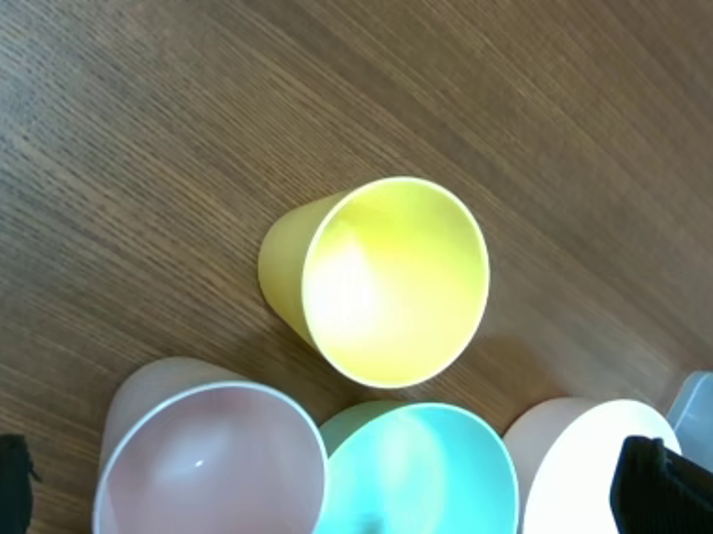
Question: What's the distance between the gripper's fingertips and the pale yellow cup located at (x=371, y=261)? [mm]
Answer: 196 mm

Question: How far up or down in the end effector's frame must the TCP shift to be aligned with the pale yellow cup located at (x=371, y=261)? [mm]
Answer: down: 59 mm

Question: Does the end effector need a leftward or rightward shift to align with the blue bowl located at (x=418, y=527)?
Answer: right

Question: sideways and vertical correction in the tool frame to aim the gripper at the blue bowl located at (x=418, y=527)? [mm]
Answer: right: 51 mm; down: 204 mm

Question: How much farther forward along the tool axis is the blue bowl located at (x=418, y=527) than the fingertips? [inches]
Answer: 6.1 in

